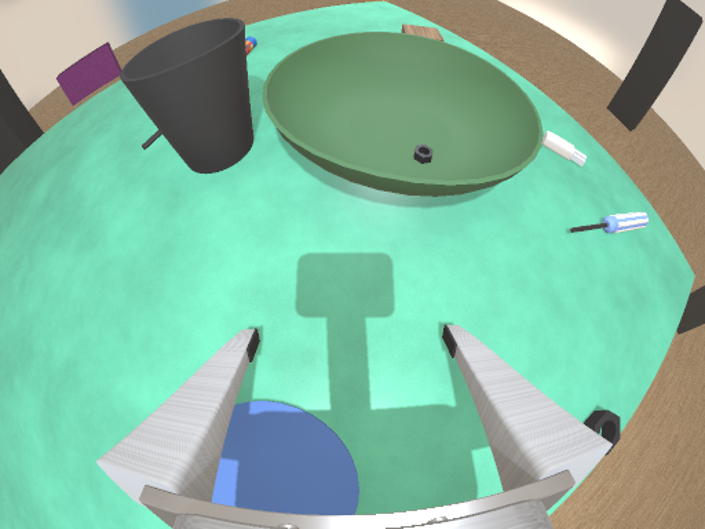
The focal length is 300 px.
Question: 70 mm — is the cup at 197,92 closer than that to the camera? Write 1 for yes and 0 for no.
Answer: 0

Question: I need the actual distance from the coaster at 285,463 to the nut at 424,152, not the on-screen one. Roughly is fine.
Answer: Around 216 mm.

Question: Point 260,116 vs the coaster at 285,463: how much deeper into the scene is the first? Roughly is fine.
Answer: Around 111 mm.

Question: nearer the camera? the plug at 563,148 or point 211,251
Answer: Point 211,251.

Question: Can you tell me whether the nut at 424,152 or point 214,327 is closer to the camera?
Answer: Point 214,327.

Question: checking depth order, the screwdriver at 617,223 or point 654,199 nearer the camera?
Answer: The screwdriver at 617,223.

Question: Tell me the distance from the camera to the bowl at 400,110. Roughly is fine.
Answer: Around 230 mm.

